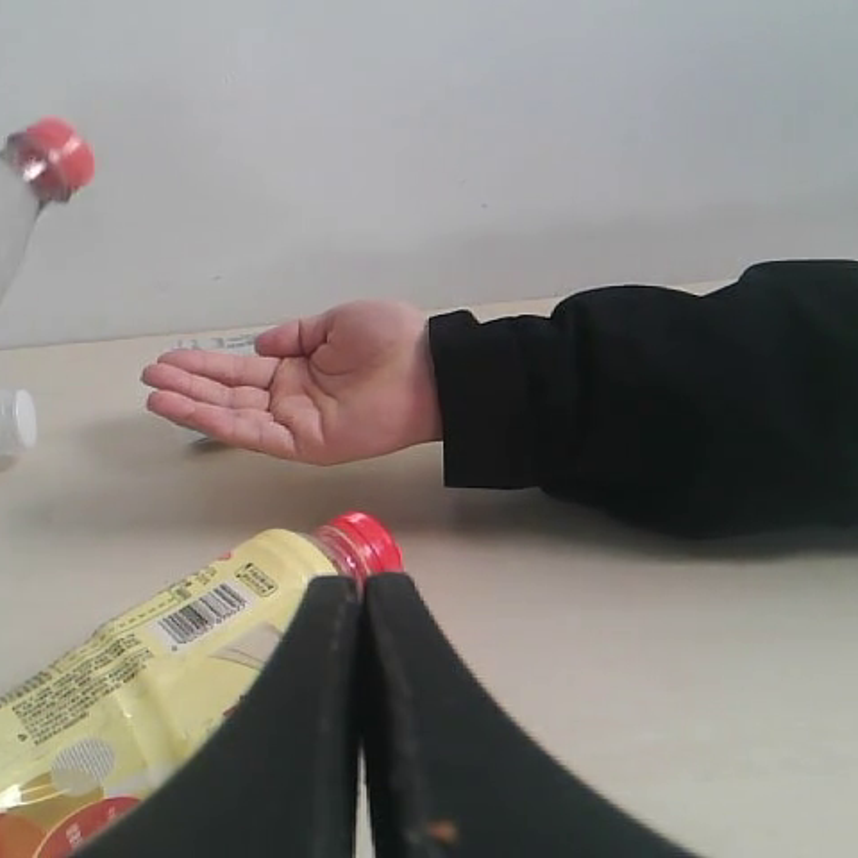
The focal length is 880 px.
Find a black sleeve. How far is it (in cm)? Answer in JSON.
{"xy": [751, 406], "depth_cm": 35.5}
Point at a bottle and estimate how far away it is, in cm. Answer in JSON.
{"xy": [95, 742], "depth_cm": 22.3}
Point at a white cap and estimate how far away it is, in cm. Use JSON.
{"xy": [13, 419], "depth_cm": 53.0}
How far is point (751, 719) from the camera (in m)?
0.337
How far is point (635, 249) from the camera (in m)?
0.678
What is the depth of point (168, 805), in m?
0.068
